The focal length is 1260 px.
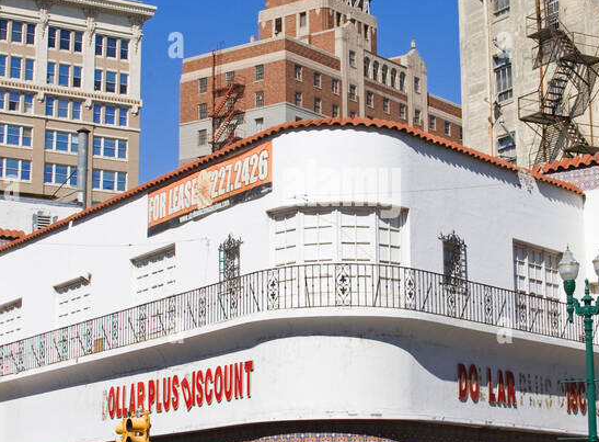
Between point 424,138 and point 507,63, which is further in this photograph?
point 507,63

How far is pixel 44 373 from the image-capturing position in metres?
32.9

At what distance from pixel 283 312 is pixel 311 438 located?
257 centimetres

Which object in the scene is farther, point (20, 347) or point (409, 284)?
point (20, 347)

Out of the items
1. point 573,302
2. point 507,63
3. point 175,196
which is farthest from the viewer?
point 507,63

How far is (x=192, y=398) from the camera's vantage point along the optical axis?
27.8 metres

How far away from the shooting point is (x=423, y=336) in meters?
25.9

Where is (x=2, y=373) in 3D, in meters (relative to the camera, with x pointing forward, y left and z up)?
(34.99, 8.21, -4.22)

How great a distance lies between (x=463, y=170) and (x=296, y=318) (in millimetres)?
5603

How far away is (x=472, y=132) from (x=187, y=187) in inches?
1015

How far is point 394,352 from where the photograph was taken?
997 inches

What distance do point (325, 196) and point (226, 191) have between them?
295cm

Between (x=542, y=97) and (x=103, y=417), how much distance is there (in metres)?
23.2

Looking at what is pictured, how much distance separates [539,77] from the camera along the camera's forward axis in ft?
162

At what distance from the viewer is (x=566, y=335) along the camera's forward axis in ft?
95.3

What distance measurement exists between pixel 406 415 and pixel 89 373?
983cm

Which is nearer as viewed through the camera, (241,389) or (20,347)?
(241,389)

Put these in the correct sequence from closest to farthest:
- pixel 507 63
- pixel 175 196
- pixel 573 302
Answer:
pixel 573 302
pixel 175 196
pixel 507 63

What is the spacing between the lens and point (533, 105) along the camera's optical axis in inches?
1960

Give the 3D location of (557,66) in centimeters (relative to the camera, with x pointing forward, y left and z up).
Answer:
(4847, -1002, 598)

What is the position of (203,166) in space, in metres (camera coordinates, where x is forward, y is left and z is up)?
(29.32, 2.24, 1.27)

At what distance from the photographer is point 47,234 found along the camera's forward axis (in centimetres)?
3491

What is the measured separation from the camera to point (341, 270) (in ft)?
84.0
